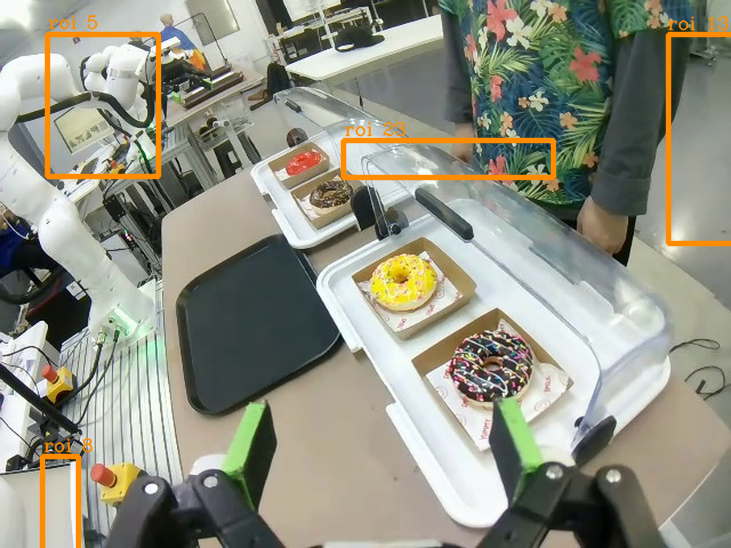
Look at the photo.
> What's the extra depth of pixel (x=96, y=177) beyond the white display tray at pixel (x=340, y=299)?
1.41 meters.
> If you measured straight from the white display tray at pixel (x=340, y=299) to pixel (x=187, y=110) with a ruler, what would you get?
1.80 meters.
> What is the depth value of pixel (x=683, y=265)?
1.34 meters.
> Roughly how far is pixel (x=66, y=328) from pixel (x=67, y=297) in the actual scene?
0.17 meters.
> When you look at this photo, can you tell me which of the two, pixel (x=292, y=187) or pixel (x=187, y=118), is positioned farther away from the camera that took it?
Pixel (x=187, y=118).
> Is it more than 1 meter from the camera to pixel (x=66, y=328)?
Yes.
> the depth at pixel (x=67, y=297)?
1.66 meters.
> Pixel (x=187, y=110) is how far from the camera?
1.88 meters.
